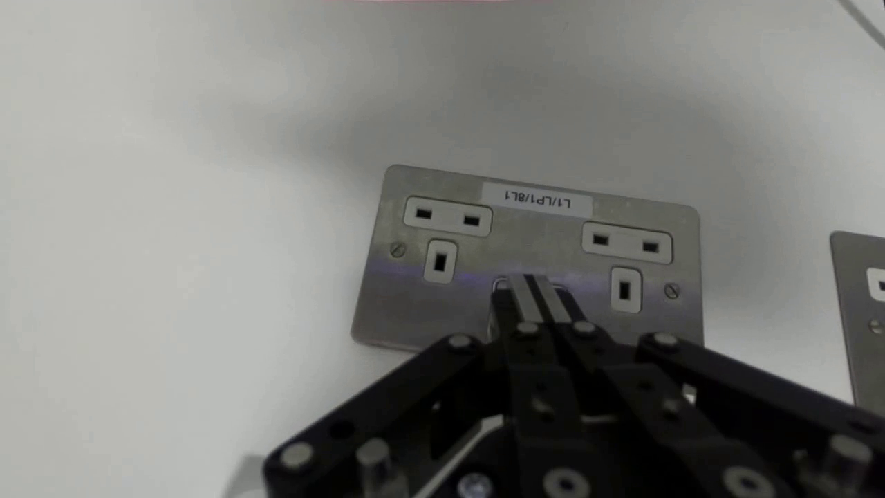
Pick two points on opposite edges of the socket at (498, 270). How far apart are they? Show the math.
Real size ~ 14.6 cm
Endpoints: (367, 252), (701, 300)
Size in pixels = sqrt((701 - 367)**2 + (300 - 252)**2) = 337 px
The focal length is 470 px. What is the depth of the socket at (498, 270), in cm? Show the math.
Distance = focal length * real size / size in pixels = 470 * 14.6 / 337 = 20.4 cm
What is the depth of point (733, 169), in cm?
22.8
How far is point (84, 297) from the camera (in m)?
0.205
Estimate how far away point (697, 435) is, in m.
0.081
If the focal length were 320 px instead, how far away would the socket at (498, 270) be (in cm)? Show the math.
Distance = focal length * real size / size in pixels = 320 * 14.6 / 337 = 13.9 cm
